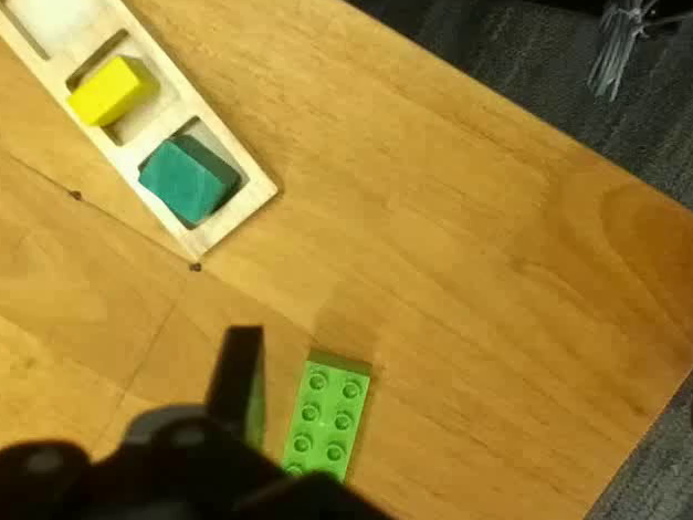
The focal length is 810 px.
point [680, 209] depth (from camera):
37.2 centimeters
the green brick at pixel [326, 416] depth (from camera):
38.2 centimeters
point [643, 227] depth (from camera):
37.5 centimeters
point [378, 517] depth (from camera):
9.1 centimeters
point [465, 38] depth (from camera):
121.1 centimeters
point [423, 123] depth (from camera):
37.3 centimeters
